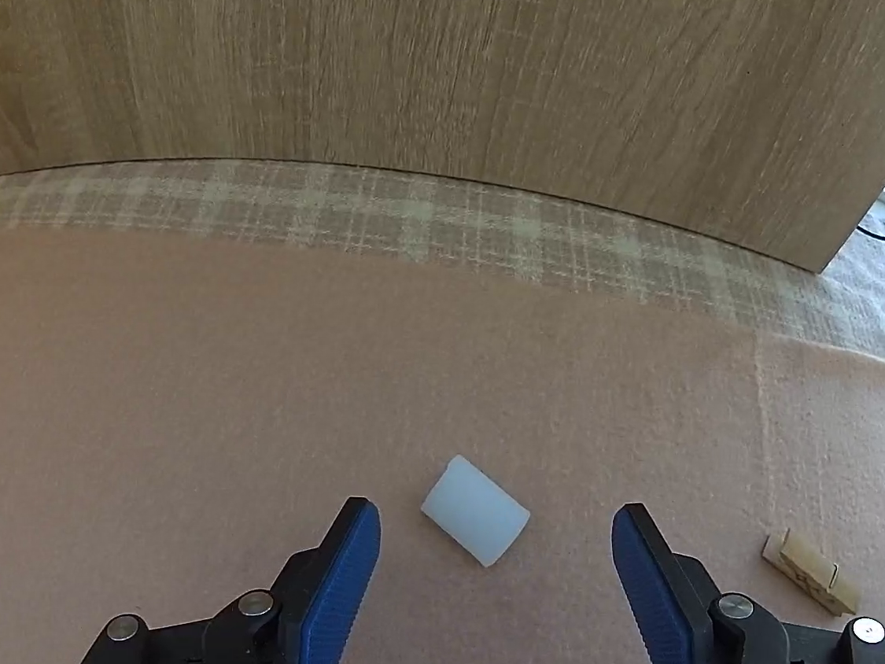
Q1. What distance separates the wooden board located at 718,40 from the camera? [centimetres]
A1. roughly 13.0 cm

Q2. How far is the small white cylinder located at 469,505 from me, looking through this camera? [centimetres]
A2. roughly 13.7 cm

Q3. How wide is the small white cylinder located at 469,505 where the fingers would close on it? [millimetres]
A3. roughly 28 mm

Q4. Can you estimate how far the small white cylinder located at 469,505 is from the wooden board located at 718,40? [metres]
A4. roughly 0.182 m

